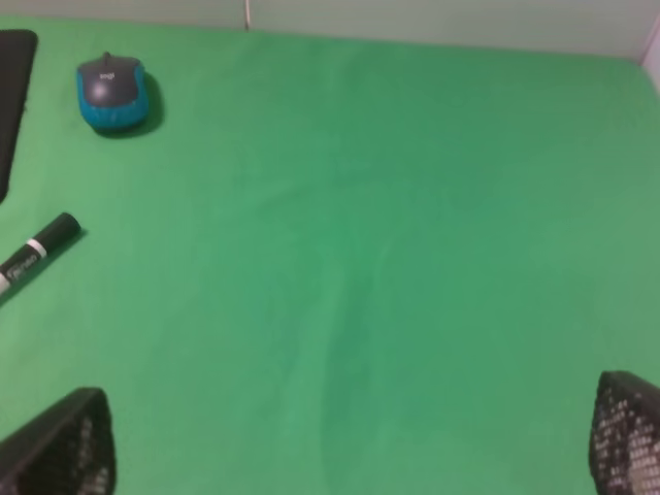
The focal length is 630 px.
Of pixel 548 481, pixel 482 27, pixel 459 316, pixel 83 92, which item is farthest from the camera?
pixel 482 27

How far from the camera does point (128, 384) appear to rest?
388mm

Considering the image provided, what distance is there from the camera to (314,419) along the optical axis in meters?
0.381

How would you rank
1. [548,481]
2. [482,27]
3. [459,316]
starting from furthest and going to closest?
[482,27] > [459,316] > [548,481]

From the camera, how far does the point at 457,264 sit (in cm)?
47.2

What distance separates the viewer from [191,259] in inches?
17.95

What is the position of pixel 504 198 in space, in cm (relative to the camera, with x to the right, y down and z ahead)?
(14.3, -4.1, 52.3)

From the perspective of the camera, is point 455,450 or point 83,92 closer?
point 455,450

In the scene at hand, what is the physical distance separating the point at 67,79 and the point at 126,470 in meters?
0.384

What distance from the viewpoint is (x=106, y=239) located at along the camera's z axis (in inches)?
18.19

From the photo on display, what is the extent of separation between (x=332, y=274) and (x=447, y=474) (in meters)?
0.158

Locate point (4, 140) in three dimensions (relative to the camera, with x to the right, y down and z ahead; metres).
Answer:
(-0.268, -0.088, 0.520)

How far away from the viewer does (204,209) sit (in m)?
0.489

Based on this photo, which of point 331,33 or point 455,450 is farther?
point 331,33

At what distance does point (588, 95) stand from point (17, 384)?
56.1cm

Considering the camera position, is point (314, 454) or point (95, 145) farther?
point (95, 145)

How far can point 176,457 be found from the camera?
0.361 metres

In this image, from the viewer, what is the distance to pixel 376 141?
1.839 ft

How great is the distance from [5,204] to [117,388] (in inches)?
7.39

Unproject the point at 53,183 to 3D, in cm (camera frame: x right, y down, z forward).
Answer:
(-21.8, -5.1, 49.6)

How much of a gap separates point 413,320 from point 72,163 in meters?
0.300

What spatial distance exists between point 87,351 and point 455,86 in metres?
0.422

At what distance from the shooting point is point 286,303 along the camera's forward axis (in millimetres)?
436
